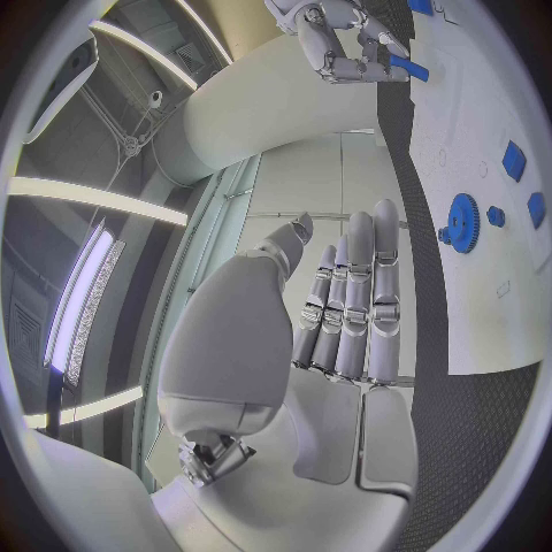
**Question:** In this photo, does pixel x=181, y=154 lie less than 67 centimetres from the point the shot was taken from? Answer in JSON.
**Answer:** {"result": false}

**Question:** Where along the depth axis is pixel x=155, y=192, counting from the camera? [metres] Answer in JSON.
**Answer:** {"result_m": 1.414}

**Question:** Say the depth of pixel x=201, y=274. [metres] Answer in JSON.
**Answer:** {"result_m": 1.723}

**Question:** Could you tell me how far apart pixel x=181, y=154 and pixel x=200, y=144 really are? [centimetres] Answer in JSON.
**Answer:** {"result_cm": 29.3}

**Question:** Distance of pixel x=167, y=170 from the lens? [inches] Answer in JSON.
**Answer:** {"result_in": 58.3}

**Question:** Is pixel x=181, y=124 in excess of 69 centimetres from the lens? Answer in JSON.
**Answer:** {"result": true}

